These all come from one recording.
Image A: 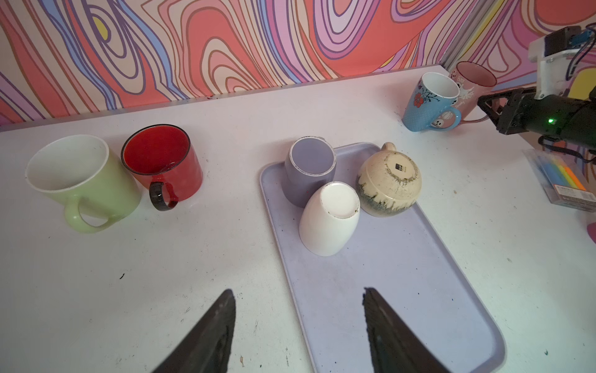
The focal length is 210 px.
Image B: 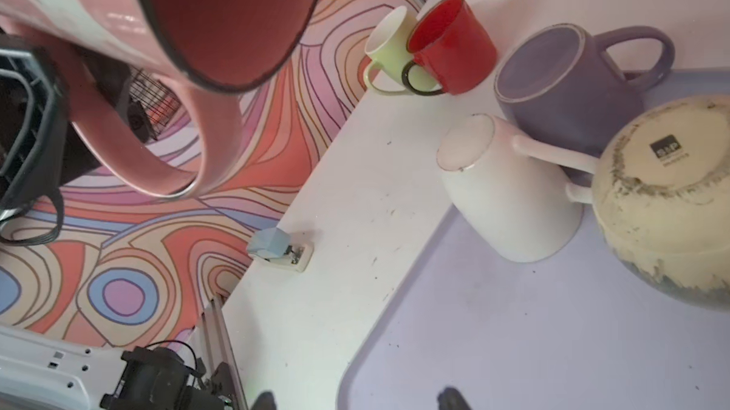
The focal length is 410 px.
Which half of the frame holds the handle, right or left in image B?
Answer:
right
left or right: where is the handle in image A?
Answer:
left
